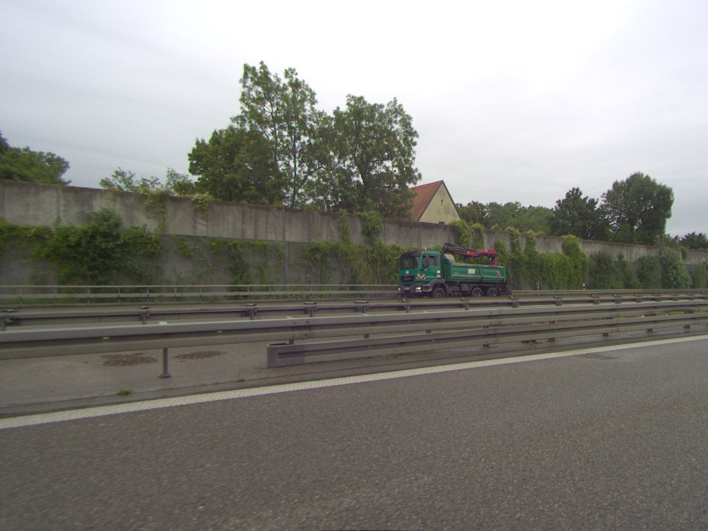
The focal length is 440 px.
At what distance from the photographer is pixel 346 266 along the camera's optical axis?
31931mm

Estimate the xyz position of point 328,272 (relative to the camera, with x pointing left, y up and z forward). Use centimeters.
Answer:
(177, -49, 3129)

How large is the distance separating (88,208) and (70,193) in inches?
62.5

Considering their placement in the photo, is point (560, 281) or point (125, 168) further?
point (125, 168)

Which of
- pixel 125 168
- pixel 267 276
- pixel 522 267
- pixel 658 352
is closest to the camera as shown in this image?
pixel 658 352

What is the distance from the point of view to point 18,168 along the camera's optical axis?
3014 centimetres

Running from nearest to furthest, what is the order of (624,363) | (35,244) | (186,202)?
(624,363) → (35,244) → (186,202)

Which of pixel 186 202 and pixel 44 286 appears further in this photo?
pixel 186 202

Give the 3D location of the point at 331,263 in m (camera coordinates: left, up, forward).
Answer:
(1.58, 0.09, 31.49)

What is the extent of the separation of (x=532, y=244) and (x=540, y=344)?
131 feet

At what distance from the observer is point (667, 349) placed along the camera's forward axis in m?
8.10

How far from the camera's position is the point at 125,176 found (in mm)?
72044

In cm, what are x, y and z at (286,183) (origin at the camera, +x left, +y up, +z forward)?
(491, 579, 3227)

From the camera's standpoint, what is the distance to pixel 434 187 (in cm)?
4697

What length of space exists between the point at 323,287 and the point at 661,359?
22198mm

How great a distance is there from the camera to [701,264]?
64.8 metres

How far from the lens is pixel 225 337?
5.97m

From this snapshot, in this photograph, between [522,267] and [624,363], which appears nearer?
[624,363]

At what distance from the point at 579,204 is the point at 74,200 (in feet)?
234

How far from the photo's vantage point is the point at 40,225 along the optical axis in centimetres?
2251

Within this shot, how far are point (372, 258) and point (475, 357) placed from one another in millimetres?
26175

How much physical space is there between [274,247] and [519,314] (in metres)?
22.2

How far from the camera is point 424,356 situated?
300 inches
